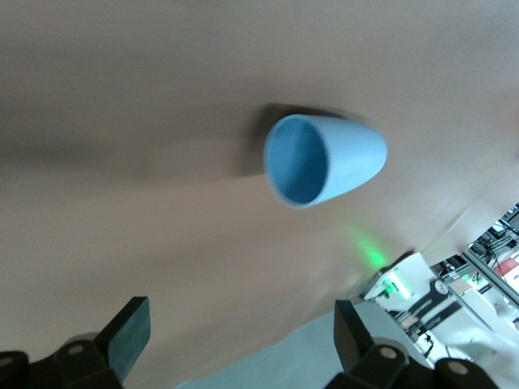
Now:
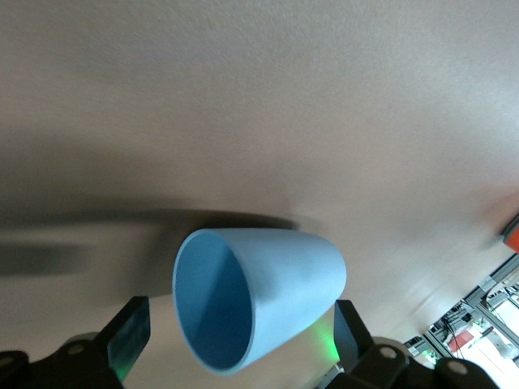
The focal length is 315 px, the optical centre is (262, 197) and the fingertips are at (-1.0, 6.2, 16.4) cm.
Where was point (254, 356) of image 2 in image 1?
[325, 196]
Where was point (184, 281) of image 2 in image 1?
[277, 150]
